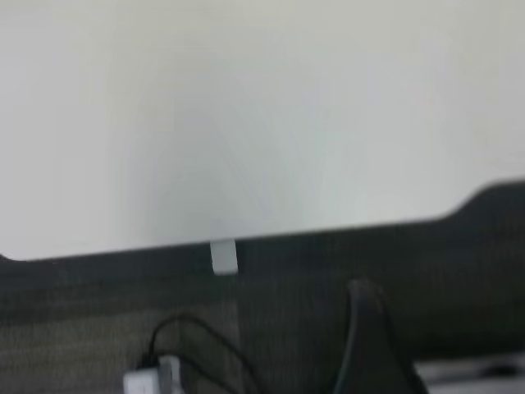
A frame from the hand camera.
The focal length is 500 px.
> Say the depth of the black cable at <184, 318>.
~1426 mm
